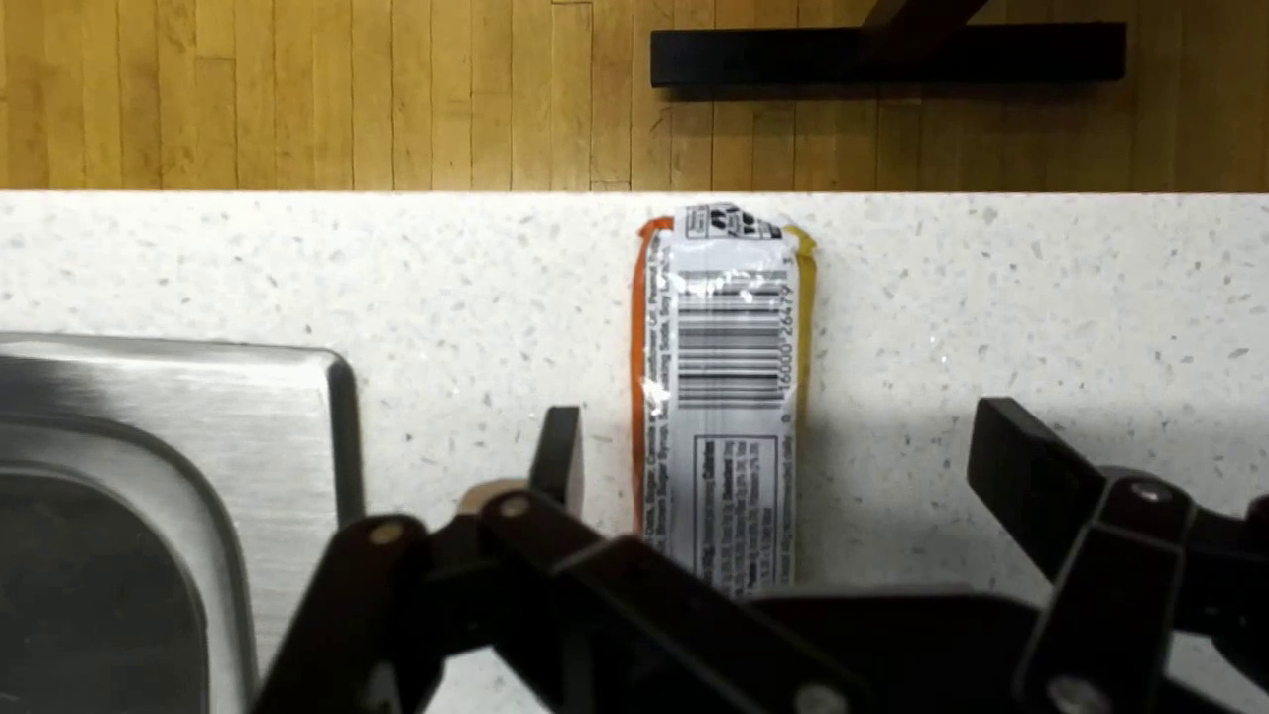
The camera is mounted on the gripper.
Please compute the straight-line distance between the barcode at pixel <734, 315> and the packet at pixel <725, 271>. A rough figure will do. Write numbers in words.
One centimetre
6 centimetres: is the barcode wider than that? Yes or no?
No
